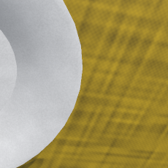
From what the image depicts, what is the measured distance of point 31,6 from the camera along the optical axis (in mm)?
128

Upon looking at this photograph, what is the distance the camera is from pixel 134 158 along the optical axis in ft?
0.743

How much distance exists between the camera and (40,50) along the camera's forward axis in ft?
0.471

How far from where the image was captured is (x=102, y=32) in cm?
16.3
